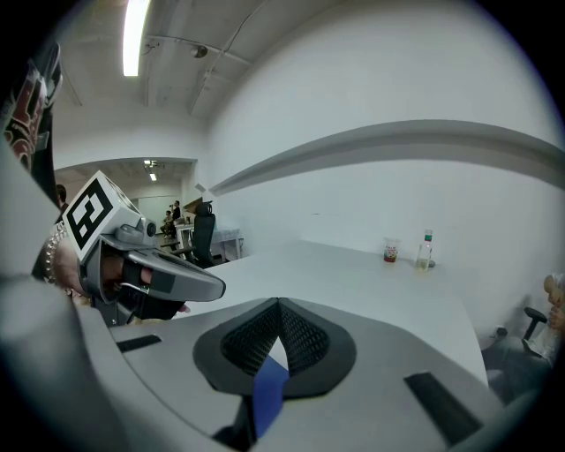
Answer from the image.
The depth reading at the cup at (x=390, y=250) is 0.583 m.
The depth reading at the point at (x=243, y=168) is 1.413 m.
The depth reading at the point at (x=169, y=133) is 1.776 m.
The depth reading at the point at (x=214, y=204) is 2.611 m.
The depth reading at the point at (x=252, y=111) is 1.171 m.
